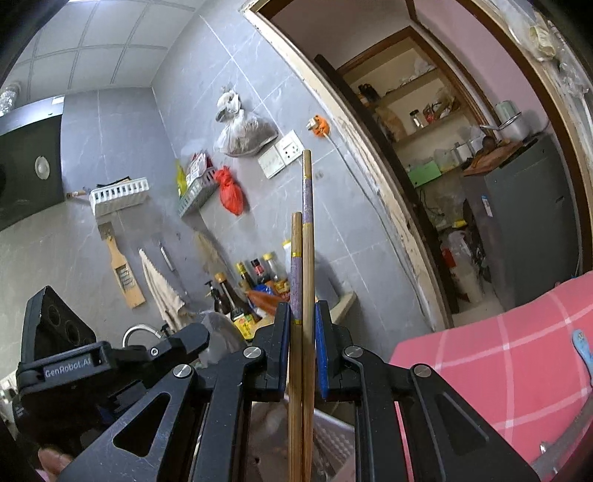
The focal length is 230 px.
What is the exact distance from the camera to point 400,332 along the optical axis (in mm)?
675

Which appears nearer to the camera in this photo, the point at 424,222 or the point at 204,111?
the point at 204,111

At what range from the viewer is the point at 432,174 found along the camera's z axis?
1384 millimetres

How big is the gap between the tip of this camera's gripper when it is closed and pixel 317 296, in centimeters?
56.7

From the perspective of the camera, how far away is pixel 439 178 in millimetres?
1458

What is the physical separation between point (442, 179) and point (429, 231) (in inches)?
21.92

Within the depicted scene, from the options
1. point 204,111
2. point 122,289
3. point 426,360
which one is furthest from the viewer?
point 204,111

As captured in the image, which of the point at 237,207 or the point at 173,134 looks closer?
the point at 237,207

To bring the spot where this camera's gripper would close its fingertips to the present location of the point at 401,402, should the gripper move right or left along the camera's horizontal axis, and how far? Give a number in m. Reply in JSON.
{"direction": "right", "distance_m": 0.036}

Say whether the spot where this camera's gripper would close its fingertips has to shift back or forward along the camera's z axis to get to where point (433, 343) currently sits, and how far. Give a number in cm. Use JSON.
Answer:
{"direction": "forward", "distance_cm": 16.4}

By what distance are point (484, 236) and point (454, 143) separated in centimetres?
87.2

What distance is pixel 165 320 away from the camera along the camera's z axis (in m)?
0.713

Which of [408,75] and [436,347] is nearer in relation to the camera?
[436,347]

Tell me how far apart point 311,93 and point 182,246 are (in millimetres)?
773

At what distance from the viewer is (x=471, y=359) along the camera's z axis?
0.203 m

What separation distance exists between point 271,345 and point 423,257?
0.630 metres

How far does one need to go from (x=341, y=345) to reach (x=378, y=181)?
580 mm

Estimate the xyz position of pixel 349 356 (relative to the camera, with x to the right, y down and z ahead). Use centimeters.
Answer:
(1.9, 4.0, 7.7)

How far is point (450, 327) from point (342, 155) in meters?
0.680

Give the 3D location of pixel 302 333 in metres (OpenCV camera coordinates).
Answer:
(0.003, 0.042, 0.109)

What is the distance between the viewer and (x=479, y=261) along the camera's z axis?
3.872 ft

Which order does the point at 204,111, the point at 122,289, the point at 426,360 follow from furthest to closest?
the point at 204,111 > the point at 122,289 > the point at 426,360

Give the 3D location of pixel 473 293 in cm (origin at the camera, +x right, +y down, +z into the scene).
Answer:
(119.7, 30.2, 120.4)

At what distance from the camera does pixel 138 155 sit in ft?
2.707

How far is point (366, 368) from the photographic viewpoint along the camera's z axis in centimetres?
6.9

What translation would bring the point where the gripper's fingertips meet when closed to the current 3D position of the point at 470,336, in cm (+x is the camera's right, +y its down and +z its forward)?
(25.0, 9.1, 11.4)

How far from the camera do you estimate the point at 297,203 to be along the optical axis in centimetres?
72.2
